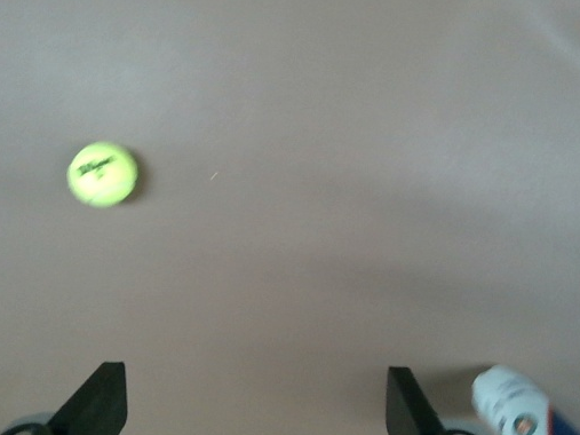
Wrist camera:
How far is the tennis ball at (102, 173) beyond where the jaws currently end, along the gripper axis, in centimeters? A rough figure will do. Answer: 32 cm.
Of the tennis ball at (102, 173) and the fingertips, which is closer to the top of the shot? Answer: The tennis ball at (102, 173).
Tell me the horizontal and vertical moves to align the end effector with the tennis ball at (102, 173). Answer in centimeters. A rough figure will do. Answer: Left by 19 cm and up by 9 cm.
